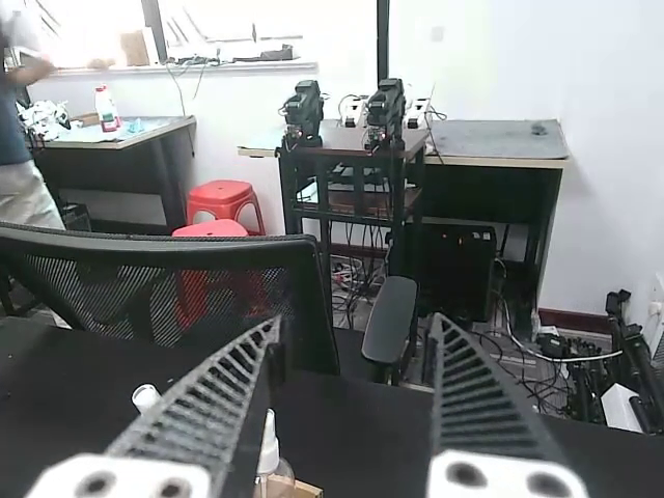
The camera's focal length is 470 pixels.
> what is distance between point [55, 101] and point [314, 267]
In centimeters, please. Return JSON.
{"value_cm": 248.7}
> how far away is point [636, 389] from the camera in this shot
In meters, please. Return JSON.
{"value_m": 1.125}
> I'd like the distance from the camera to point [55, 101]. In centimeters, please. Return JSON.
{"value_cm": 241.6}
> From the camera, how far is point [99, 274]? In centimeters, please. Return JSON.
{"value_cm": 54.2}
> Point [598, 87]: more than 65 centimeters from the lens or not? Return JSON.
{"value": true}
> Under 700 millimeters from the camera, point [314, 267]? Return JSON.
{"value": true}
